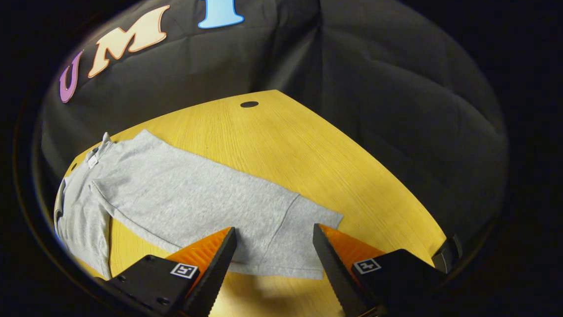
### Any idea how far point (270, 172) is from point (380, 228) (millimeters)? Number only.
165

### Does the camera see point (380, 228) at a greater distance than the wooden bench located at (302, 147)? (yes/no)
no

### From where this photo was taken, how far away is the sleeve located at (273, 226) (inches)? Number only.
5.8

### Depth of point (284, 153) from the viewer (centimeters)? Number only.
25.1

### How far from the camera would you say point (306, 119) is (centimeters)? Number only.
35.5

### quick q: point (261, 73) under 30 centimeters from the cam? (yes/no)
no

